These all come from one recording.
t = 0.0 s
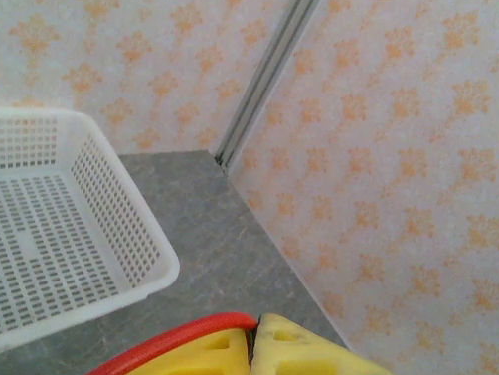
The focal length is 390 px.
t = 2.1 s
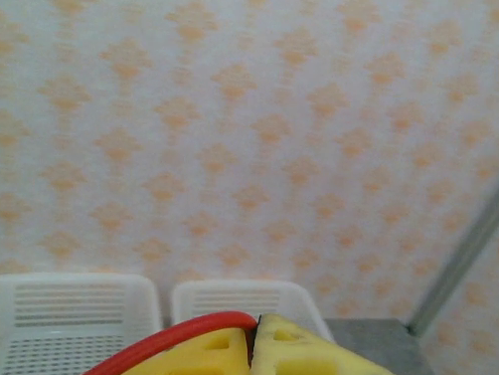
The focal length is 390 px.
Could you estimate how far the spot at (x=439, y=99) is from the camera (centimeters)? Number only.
62.1
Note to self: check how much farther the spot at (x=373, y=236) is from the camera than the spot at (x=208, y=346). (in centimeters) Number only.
67.6
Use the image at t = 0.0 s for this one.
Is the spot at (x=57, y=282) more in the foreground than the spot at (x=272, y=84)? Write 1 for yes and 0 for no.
1
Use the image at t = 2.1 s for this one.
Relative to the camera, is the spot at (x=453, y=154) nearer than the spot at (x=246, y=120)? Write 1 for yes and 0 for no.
0
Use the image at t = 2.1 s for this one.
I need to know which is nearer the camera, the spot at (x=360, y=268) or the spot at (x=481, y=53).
spot at (x=481, y=53)
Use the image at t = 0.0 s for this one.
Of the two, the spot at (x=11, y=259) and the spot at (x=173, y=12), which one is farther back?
spot at (x=173, y=12)
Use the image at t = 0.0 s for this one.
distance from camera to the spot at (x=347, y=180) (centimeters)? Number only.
70.4
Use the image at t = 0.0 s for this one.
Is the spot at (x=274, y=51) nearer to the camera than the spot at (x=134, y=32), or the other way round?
spot at (x=134, y=32)
